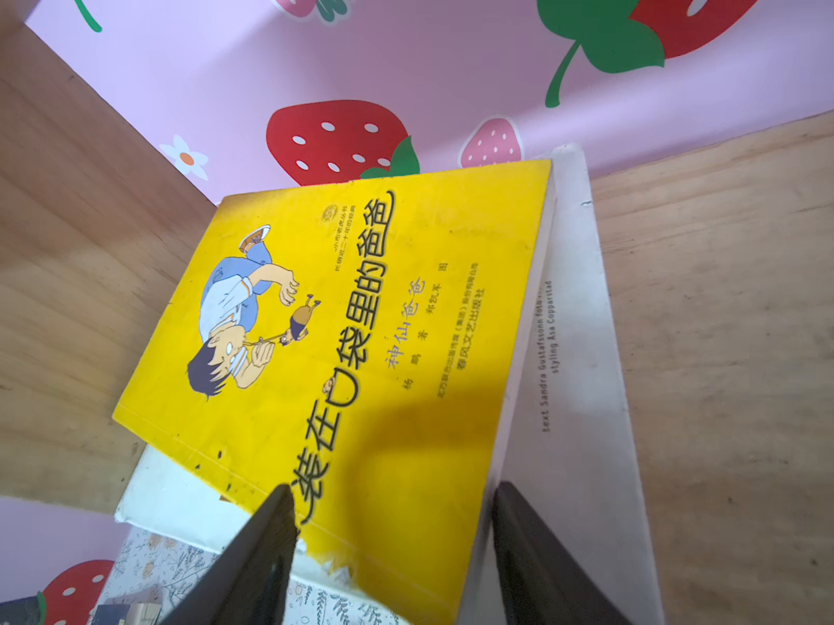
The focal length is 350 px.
Operator: Suppose the white book near 564,352 stays put and the gripper edges left from the camera's view. Does the gap between them shrink?
[A] no
[B] yes
Robot: A
Operator: Knock the yellow book near 358,335 into the white book near 564,352: which way does the white book near 564,352 go on camera, right or left?
[A] left
[B] right
Robot: B
